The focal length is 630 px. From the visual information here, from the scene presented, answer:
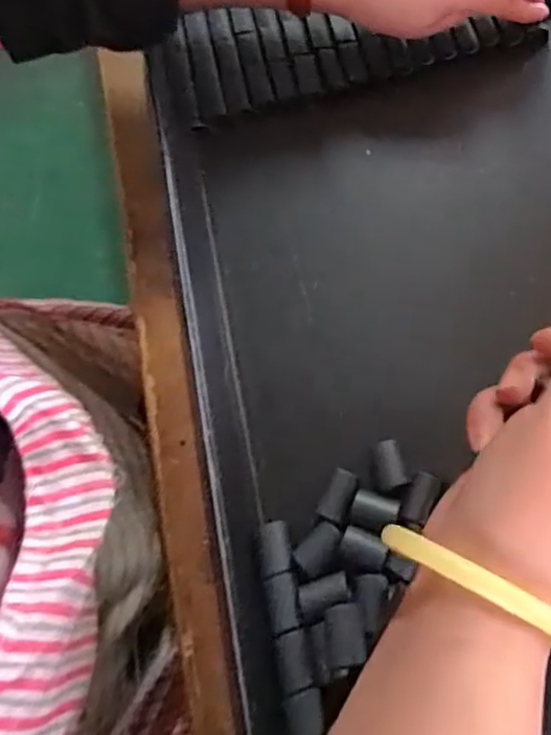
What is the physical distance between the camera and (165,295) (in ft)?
1.25

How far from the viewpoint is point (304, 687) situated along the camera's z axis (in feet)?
0.91

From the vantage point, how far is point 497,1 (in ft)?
1.02

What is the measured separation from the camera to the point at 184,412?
14.01 inches

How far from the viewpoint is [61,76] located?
1420 mm

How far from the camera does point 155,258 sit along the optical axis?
1.271ft

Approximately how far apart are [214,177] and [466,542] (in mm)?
258

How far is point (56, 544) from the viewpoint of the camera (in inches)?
10.25

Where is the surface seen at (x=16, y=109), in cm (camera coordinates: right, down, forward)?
(-53.7, -57.2, 142.3)

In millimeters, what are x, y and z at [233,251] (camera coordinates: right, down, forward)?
(-20, -68, 359)

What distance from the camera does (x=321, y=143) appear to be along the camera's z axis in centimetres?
36.4

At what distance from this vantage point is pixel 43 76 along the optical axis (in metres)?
1.43

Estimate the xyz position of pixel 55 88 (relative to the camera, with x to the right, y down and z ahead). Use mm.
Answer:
(-466, -626, 1422)

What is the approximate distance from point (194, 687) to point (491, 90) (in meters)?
0.34
